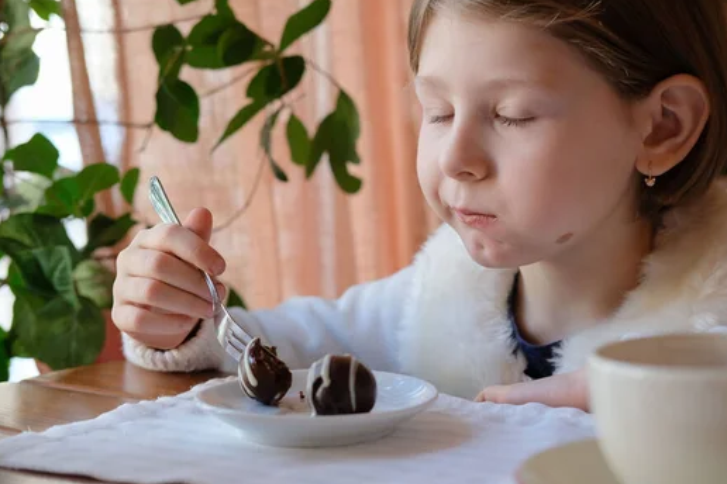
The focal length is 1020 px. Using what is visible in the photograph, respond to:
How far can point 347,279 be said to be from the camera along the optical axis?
85.8 inches

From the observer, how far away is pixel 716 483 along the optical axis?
1.34 ft

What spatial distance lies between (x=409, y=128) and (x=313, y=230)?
315 mm

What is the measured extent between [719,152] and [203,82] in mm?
1069

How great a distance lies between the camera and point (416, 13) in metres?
1.00

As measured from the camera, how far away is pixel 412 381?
752 millimetres

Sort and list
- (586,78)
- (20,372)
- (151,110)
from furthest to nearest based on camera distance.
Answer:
(20,372) > (151,110) > (586,78)

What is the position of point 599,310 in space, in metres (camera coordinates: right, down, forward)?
(0.25, 0.07, 1.08)

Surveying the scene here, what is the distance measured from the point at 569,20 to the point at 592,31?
2cm

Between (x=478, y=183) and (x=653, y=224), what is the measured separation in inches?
10.6

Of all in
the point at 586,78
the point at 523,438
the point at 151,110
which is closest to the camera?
the point at 523,438

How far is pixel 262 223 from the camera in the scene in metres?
1.97

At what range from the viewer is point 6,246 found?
4.17 ft

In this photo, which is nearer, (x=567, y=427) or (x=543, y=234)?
(x=567, y=427)

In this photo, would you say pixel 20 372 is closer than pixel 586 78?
No

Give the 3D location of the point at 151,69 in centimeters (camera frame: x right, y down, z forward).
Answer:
(-36, -30, 176)

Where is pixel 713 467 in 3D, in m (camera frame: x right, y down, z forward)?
(0.14, 0.09, 0.41)

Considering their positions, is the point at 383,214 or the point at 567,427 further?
the point at 383,214

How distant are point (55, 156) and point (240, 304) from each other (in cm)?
35

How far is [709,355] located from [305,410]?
32 centimetres

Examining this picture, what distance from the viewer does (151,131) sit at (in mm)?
1738

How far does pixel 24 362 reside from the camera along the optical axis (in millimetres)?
2094

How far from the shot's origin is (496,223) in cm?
92
